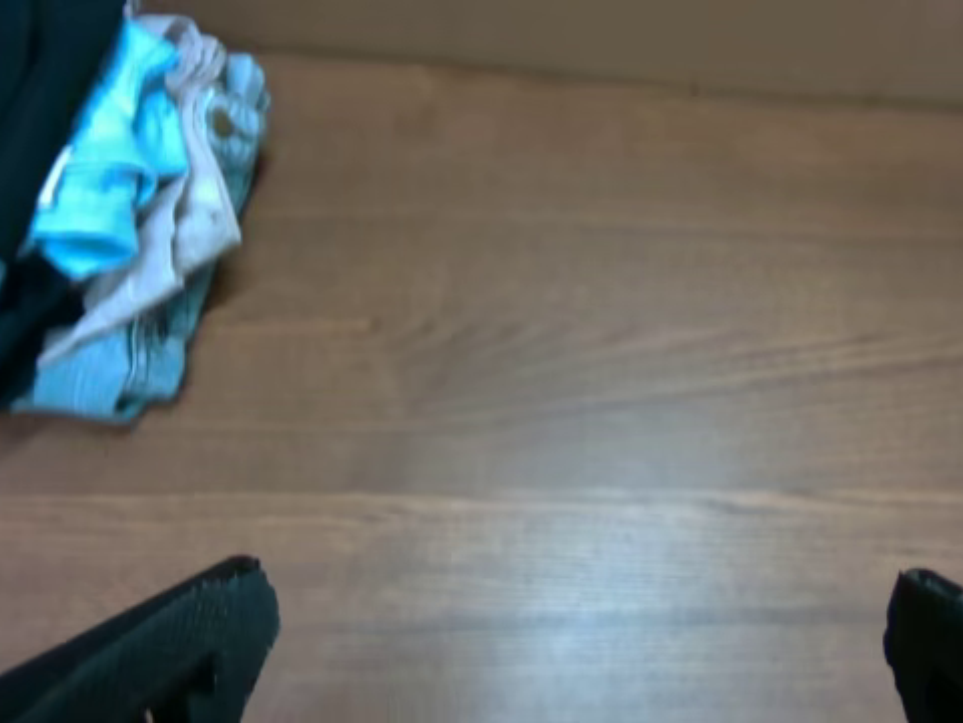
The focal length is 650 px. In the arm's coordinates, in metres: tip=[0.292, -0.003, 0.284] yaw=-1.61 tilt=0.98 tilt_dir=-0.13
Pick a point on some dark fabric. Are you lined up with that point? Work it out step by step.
Dark fabric: pixel (39, 300)
Where the gripper would land, going straight down: (500, 694)
Gap right in the image ≈ -0.247 m
Gap up in the image ≈ 0.166 m
Image right, in the arm's axes = (cos(yaw), sin(yaw)) = (cos(-1.61), sin(-1.61)) = (-0.039, -0.999)
Image up, in the arm's axes = (-sin(yaw), cos(yaw)) = (0.999, -0.039)
Move = gap right * image right + gap up * image up = -0.247 * (-0.039, -0.999) + 0.166 * (0.999, -0.039) = (0.175, 0.240) m
Target = tip + move = (0.292, -0.003) + (0.175, 0.240) = (0.467, 0.237) m
Length of the move = sqrt(0.175^2 + 0.240^2) = 0.297 m
Lined up (within 0.02 m)? 0.297 >= 0.02, so no
